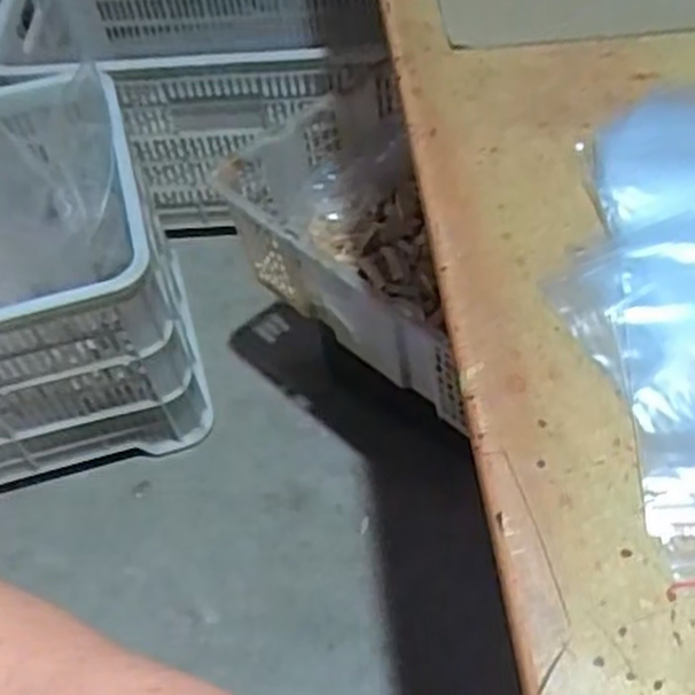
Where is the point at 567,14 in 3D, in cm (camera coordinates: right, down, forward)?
(13.5, -20.1, 55.0)

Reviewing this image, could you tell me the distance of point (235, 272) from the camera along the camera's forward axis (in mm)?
1530

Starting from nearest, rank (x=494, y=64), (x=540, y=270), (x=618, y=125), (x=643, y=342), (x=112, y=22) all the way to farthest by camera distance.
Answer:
1. (x=643, y=342)
2. (x=540, y=270)
3. (x=618, y=125)
4. (x=494, y=64)
5. (x=112, y=22)

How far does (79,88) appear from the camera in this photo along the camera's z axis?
49.25 inches

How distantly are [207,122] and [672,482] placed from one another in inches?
48.97

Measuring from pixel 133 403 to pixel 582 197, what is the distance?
2.912 feet

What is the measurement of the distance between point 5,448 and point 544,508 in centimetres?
103.2

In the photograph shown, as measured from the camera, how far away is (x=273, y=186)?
1213 mm

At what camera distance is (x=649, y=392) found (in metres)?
0.329

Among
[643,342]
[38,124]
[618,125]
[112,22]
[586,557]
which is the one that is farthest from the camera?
[112,22]

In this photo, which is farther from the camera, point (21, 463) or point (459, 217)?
point (21, 463)

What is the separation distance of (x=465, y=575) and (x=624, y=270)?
767mm

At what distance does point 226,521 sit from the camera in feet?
3.920

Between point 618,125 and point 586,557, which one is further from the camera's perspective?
point 618,125

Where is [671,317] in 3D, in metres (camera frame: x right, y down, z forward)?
(0.131, -0.012, 0.348)

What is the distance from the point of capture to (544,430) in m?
0.323

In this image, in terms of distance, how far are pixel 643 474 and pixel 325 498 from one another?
919mm

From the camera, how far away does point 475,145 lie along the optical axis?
0.438 m

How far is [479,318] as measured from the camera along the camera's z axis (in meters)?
0.362

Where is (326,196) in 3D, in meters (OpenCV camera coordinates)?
(-0.026, -0.197, 1.204)

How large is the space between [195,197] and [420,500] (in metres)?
0.681

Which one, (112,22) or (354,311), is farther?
(112,22)

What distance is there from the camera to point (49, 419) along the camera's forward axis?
1170 mm
